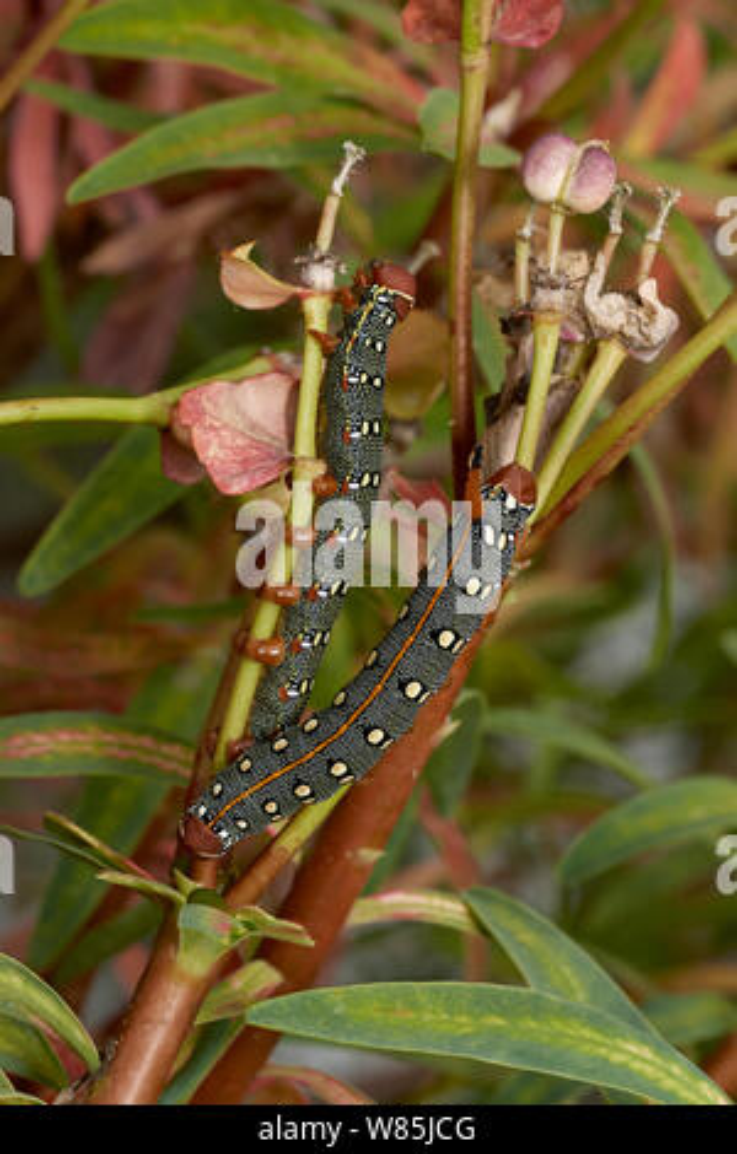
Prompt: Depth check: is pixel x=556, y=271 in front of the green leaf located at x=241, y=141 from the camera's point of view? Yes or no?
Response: yes

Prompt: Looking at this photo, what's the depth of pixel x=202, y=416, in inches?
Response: 9.7 inches

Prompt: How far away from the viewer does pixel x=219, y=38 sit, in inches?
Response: 13.3 inches

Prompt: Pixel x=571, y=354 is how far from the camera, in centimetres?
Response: 25.0 centimetres

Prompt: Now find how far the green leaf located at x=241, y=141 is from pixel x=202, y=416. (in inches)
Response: 3.6 inches

